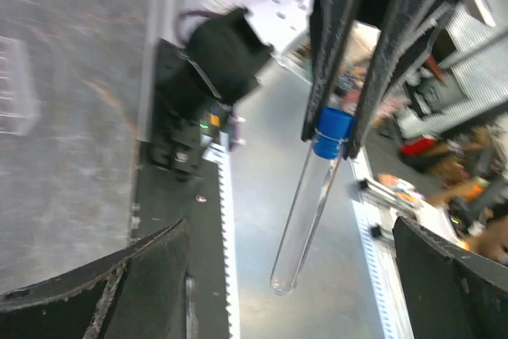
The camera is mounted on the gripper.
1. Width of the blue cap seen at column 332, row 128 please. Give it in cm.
1.1 centimetres.
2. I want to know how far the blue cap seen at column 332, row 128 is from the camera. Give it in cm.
12.6 centimetres.
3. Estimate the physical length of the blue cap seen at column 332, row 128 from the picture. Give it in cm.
1.8 centimetres.
